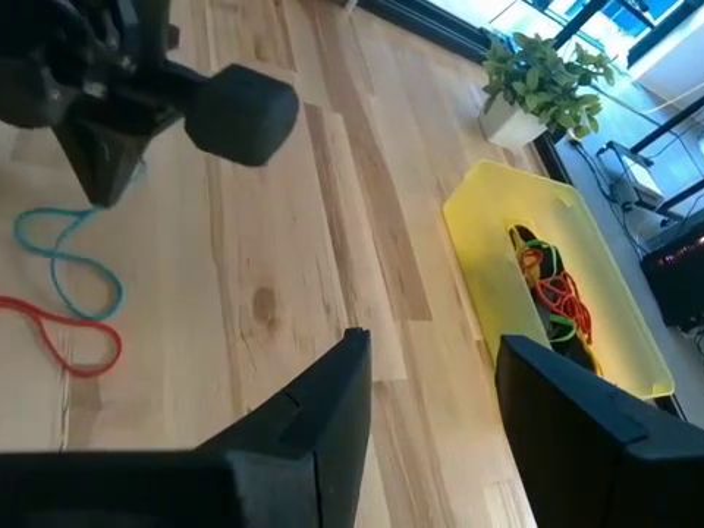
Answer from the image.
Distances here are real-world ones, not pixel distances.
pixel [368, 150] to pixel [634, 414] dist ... 44cm
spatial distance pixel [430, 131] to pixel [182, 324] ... 39cm
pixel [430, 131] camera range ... 57cm
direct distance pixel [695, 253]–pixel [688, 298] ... 25cm
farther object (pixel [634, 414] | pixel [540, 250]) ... pixel [540, 250]
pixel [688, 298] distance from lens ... 242cm
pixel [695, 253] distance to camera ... 242cm
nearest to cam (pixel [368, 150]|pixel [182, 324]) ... pixel [182, 324]
